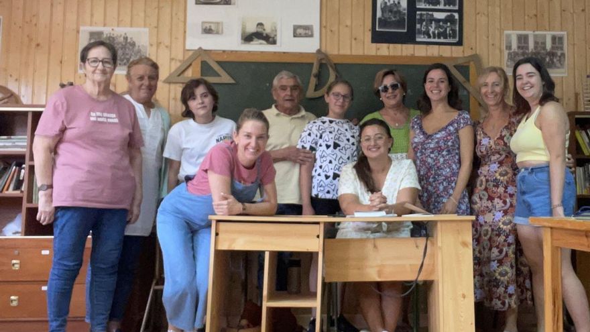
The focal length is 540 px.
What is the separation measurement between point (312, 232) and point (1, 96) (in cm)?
282

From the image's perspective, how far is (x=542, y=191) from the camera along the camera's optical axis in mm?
2682

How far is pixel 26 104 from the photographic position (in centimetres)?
397

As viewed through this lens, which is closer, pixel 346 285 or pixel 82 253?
pixel 82 253

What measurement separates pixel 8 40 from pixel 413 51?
3.12 meters

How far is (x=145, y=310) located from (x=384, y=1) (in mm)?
2897

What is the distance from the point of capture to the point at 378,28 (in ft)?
13.7

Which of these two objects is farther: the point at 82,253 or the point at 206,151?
the point at 206,151

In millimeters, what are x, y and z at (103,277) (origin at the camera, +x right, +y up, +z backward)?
(-969, -563, -2711)

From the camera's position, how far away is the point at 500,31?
13.9 feet

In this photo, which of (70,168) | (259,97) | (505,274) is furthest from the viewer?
(259,97)

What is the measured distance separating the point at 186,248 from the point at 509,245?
1.82 m

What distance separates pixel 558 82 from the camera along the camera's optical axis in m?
4.21

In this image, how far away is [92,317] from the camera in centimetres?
273

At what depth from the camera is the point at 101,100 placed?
8.95ft

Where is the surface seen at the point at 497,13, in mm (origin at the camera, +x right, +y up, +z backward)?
(1602, 1212, -4246)

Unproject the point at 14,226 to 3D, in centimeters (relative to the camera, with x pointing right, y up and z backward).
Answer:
(-191, -41, -364)

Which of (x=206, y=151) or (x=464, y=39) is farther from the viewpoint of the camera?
(x=464, y=39)

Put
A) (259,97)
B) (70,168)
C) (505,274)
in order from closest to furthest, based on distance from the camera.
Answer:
(70,168)
(505,274)
(259,97)

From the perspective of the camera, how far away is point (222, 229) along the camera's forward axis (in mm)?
2479

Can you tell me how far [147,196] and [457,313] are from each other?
1920 mm

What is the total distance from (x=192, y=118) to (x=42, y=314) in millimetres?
1527

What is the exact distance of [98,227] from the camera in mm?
2697
